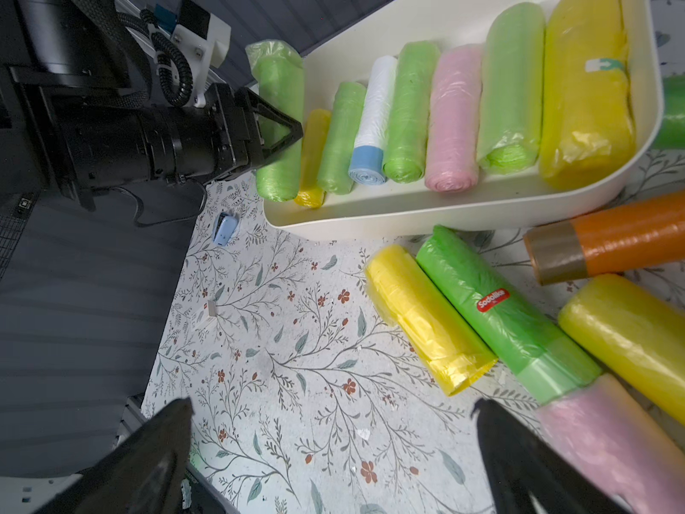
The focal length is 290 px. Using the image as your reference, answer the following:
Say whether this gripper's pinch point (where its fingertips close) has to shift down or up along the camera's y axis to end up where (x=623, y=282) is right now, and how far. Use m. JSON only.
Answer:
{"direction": "up", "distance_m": 0.034}

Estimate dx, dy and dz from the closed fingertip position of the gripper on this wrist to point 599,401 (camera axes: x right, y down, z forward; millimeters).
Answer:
(155, 31, 81)

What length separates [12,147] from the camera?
0.521ft

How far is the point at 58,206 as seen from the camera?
0.52 m

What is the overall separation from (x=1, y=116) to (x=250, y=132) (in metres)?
0.15

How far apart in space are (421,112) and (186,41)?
22.7 centimetres

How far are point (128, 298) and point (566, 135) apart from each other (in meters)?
0.77

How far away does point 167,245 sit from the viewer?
0.68m

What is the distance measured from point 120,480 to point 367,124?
35.5cm

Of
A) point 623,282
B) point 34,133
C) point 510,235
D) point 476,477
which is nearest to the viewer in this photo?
point 34,133

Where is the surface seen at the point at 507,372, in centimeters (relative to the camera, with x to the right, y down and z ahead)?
(13.7, 9.0, 24.5)

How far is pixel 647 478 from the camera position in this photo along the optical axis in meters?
0.16

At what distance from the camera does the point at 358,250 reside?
0.37m

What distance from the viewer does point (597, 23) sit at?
229mm

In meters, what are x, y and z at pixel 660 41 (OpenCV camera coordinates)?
(0.264, -0.167, 0.242)

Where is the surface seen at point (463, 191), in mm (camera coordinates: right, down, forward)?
(125, -64, 299)

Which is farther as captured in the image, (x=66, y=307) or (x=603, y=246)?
(x=66, y=307)

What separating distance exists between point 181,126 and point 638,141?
1.081 feet

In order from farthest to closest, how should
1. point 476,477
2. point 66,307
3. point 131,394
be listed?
point 131,394 → point 66,307 → point 476,477

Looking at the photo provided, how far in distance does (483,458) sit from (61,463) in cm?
80.6

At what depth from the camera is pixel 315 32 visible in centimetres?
55.9

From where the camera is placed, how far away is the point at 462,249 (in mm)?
254

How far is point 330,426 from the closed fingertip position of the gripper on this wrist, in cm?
26.2

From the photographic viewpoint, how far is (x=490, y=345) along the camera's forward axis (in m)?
0.23

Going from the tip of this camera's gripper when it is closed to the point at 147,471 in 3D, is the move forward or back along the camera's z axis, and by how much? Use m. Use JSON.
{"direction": "back", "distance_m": 0.021}

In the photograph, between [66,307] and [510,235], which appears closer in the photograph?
[510,235]

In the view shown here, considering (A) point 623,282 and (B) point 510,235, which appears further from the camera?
(B) point 510,235
